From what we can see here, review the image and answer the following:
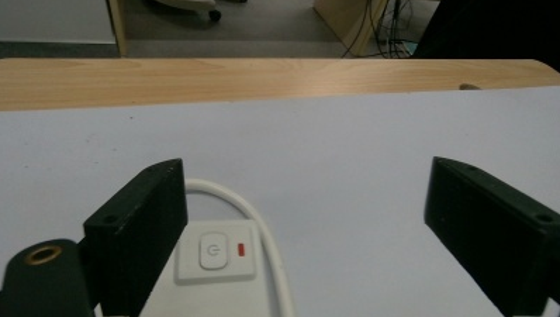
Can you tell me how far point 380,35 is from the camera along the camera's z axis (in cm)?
174.3

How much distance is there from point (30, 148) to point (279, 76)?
0.240 meters

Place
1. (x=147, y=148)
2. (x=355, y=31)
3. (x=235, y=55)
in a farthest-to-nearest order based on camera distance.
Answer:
(x=355, y=31) → (x=235, y=55) → (x=147, y=148)

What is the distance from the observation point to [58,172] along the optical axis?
0.189 metres

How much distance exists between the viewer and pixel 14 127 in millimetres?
202

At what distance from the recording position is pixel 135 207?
0.070 meters

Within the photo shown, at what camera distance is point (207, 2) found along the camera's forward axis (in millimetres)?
1559

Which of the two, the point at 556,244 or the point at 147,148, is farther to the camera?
the point at 147,148

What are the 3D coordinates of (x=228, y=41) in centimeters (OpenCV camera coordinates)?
(-25.8, -58.6, 152.2)

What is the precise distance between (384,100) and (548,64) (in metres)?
1.036

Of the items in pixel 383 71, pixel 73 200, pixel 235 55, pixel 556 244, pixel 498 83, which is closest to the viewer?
pixel 556 244

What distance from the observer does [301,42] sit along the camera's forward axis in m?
1.667

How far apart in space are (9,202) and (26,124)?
6.3 centimetres

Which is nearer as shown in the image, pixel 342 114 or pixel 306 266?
pixel 306 266

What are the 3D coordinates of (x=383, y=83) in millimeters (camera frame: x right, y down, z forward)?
(131, -95, 390)

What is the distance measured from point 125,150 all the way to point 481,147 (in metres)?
0.323

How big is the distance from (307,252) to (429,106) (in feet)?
0.771

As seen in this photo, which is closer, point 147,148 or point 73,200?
point 73,200

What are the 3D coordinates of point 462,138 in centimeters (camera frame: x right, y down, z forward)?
(18.3, -2.0, 30.8)

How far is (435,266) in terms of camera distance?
20.6 cm

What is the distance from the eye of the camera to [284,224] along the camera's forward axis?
20.2cm

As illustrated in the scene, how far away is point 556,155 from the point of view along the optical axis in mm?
325

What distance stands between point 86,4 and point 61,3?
0.268 ft
